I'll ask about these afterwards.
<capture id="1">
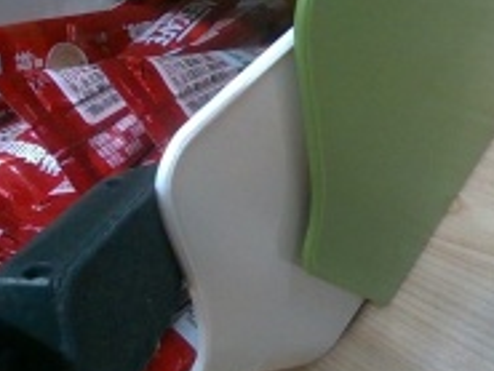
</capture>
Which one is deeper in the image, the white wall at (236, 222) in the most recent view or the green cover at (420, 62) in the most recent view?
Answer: the green cover
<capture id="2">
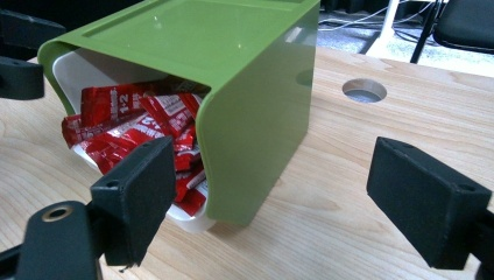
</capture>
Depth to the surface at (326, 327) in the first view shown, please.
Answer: roughly 167 millimetres
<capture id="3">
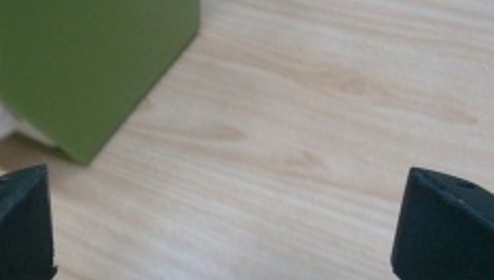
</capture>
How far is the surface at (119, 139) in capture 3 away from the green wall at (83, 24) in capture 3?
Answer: roughly 66 millimetres
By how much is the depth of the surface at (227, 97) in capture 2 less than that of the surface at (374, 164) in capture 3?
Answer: 104 millimetres
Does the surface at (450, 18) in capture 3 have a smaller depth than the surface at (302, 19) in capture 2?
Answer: no
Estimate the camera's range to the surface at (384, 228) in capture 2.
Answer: roughly 187 millimetres
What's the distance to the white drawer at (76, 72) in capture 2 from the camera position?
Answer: roughly 172 millimetres
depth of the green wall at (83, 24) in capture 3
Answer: roughly 163 millimetres
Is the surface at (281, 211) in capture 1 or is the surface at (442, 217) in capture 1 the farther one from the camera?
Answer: the surface at (442, 217) in capture 1
